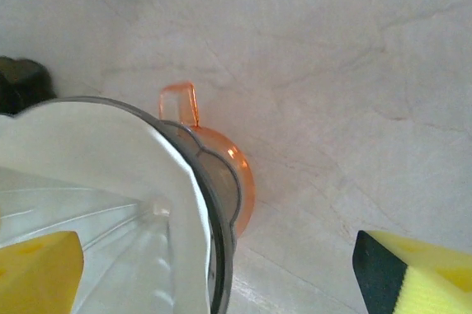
If I put my fingers on the right side of the white coffee filter located at (94, 141), from the camera's view, are they between the white coffee filter located at (94, 141) and the grey dripper located at (221, 257)? Format: JSON
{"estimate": "yes"}
In a mirrored, selfie-style preview of this shot, which way from the white coffee filter located at (94, 141) is the grey dripper located at (221, 257): right or left? Format: JSON
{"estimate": "left"}
